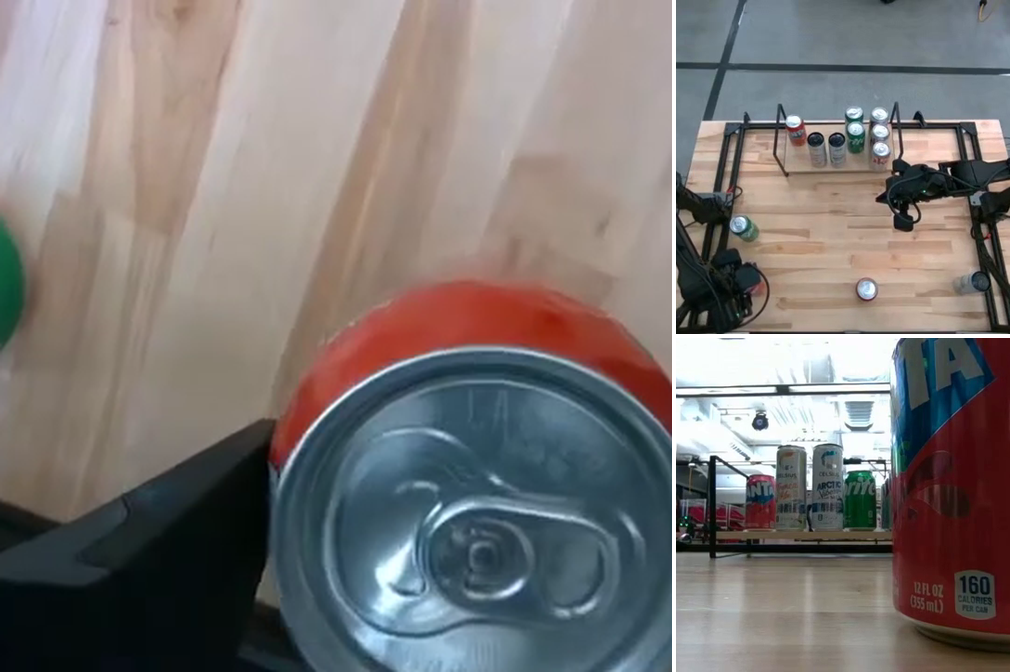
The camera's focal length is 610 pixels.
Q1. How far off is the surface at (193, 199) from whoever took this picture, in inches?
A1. 7.9 inches

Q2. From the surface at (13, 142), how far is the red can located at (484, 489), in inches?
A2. 7.7 inches

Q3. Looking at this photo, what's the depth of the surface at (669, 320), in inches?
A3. 6.9 inches

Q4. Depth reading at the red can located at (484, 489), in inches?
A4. 3.0 inches

